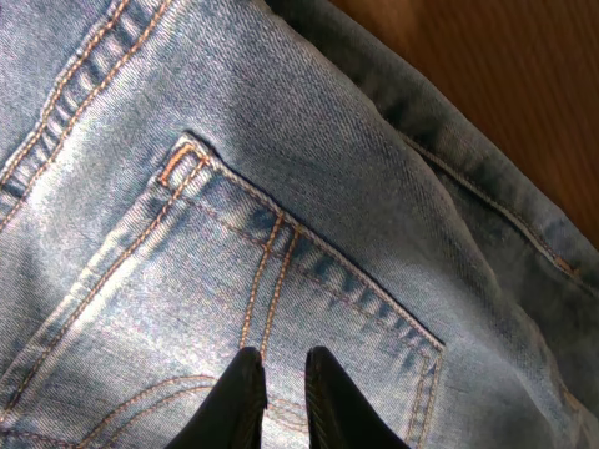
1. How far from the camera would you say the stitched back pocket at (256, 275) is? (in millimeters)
115 millimeters
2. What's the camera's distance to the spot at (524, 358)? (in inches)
5.8 inches
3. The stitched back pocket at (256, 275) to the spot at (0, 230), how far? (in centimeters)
8.9 centimeters
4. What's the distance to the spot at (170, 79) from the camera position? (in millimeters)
90 millimeters
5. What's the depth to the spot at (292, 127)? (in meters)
0.093 meters
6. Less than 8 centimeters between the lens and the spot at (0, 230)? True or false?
false
